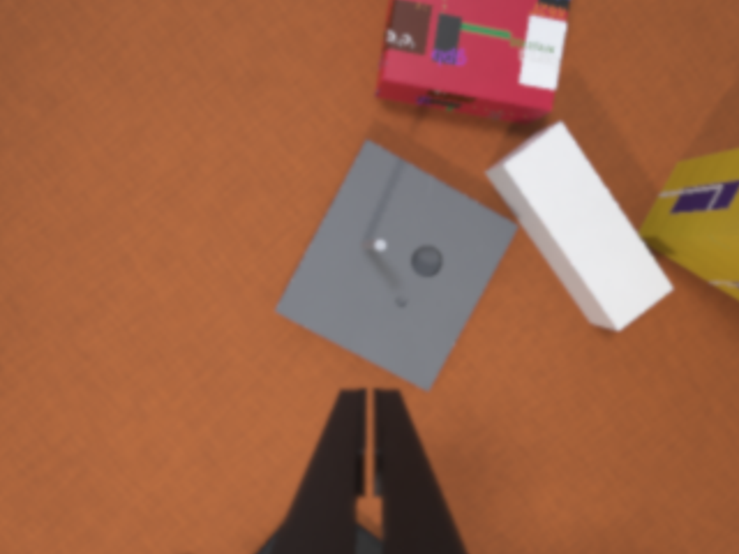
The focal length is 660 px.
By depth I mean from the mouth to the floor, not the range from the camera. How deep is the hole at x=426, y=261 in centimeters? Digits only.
0.7

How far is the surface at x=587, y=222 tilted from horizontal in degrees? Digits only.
0

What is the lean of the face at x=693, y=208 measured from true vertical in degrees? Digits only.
0

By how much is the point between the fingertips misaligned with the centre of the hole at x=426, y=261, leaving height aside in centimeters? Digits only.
5.1

